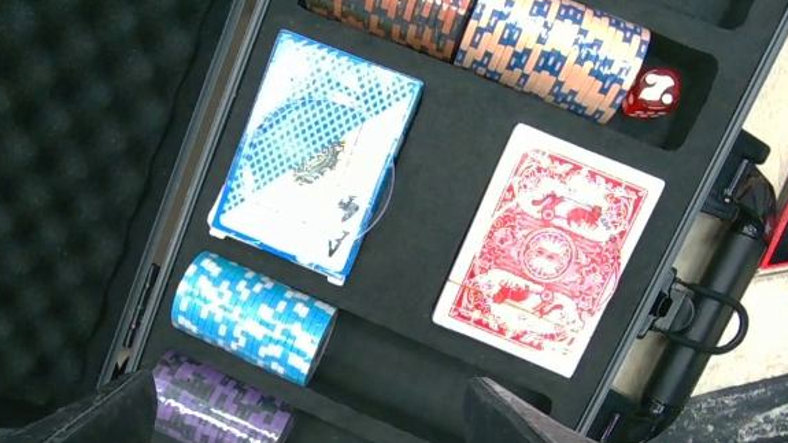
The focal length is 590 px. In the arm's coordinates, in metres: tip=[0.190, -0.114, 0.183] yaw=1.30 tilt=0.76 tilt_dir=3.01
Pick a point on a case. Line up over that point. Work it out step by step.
Case: pixel (2, 100)
Going straight down, the gripper lands at: (355, 317)
Error right in the image ≈ -0.139 m
Error up in the image ≈ 0.089 m
Image right, in the arm's axes = (cos(yaw), sin(yaw)) = (cos(1.30), sin(1.30)) = (0.267, 0.964)
Image up, in the arm's axes = (-sin(yaw), cos(yaw)) = (-0.964, 0.267)
Move = error right × image right + error up × image up = -0.139 × (0.267, 0.964) + 0.089 × (-0.964, 0.267) = (-0.123, -0.110) m
Goal = tip + move = (0.190, -0.114) + (-0.123, -0.110) = (0.067, -0.224) m
Length of the move = √((-0.123)² + (-0.110)²) = 0.165 m
Lined up before the move (within 0.02 m)? 0.165 ≥ 0.02, so no
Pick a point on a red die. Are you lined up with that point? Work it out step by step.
Red die: pixel (655, 93)
Going straight down, the gripper lands at: (355, 317)
Error right in the image ≈ 0.126 m
Error up in the image ≈ 0.097 m
Image right, in the arm's axes = (cos(yaw), sin(yaw)) = (cos(1.30), sin(1.30)) = (0.267, 0.964)
Image up, in the arm's axes = (-sin(yaw), cos(yaw)) = (-0.964, 0.267)
Move = error right × image right + error up × image up = 0.126 × (0.267, 0.964) + 0.097 × (-0.964, 0.267) = (-0.060, 0.147) m
Goal = tip + move = (0.190, -0.114) + (-0.060, 0.147) = (0.130, 0.033) m
Length of the move = √((-0.060)² + 0.147²) = 0.159 m
Lined up (within 0.02 m)? 0.159 ≥ 0.02, so no
